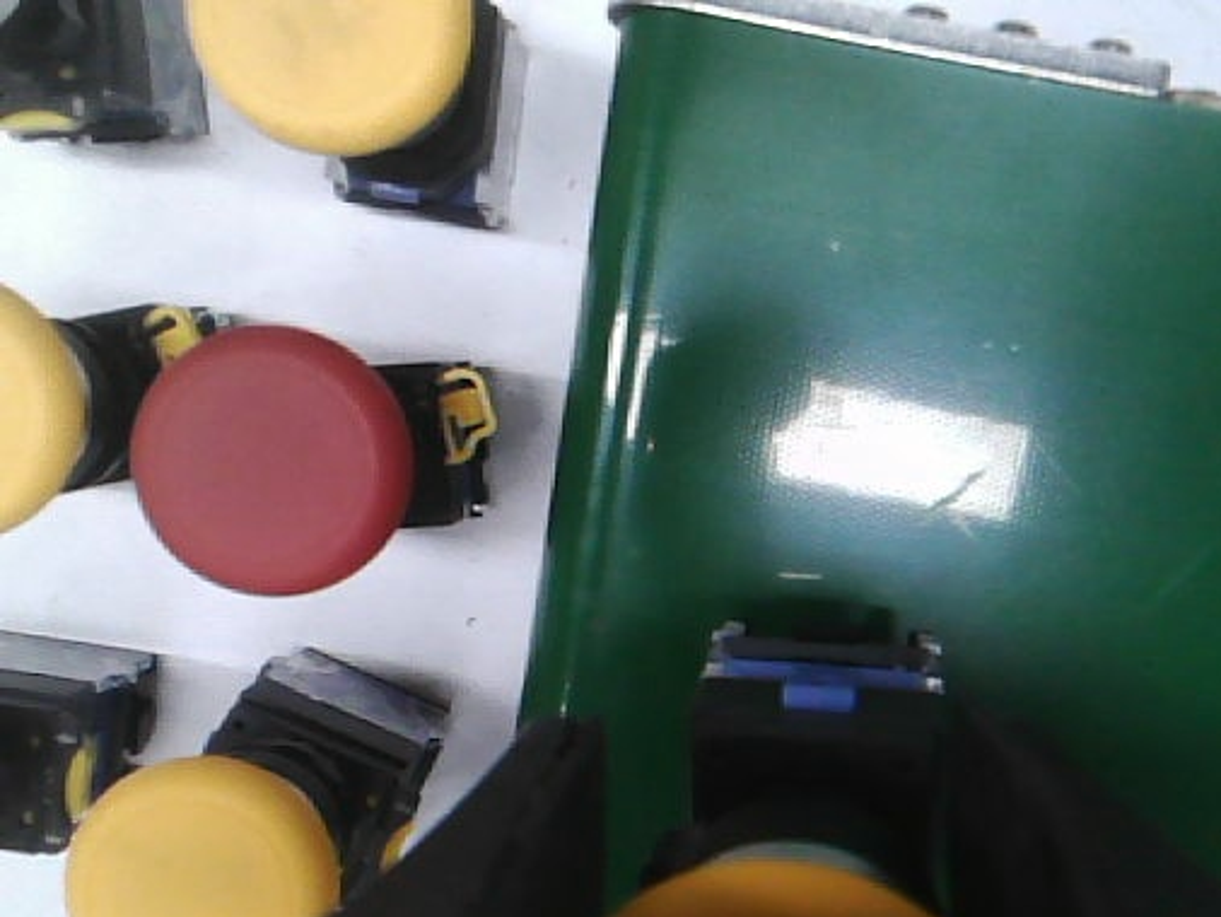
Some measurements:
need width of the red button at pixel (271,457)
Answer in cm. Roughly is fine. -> 4
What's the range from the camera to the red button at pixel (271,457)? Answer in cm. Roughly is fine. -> 16
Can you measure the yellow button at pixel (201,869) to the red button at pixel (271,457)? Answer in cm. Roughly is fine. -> 6
